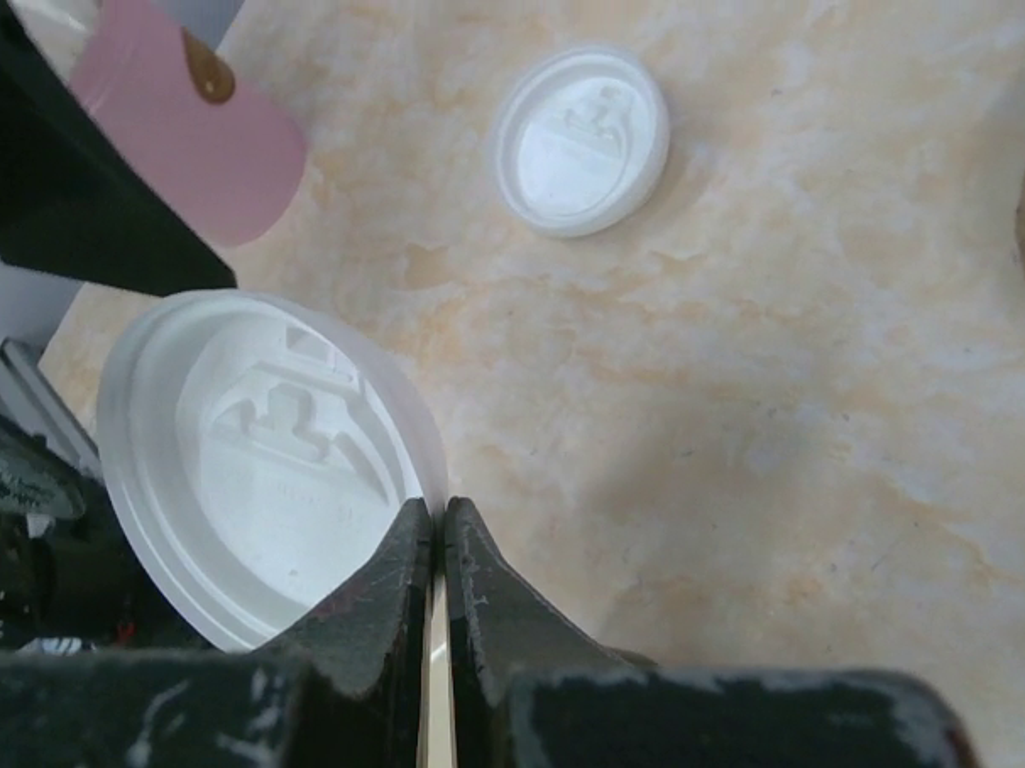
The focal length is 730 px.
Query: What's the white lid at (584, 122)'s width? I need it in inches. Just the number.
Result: 3.6
